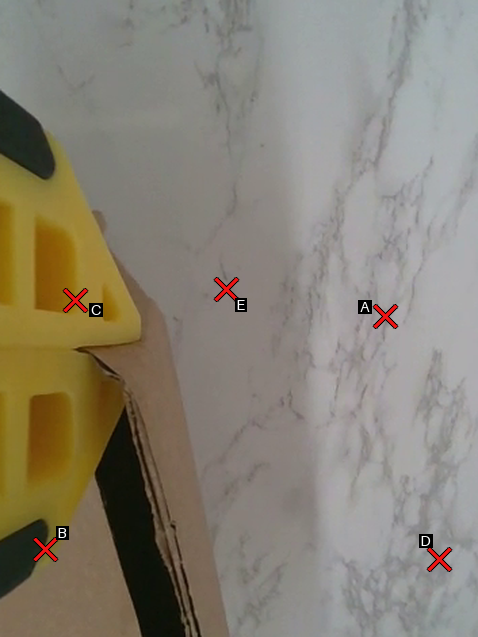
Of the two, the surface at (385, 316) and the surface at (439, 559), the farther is the surface at (439, 559).
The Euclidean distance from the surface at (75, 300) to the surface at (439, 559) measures 56.6 cm.
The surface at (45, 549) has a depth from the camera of 6.4 cm.
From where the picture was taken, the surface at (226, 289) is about 32.4 cm away.
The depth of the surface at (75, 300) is 7.2 cm.
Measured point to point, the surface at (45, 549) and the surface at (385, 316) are 35.9 cm apart.
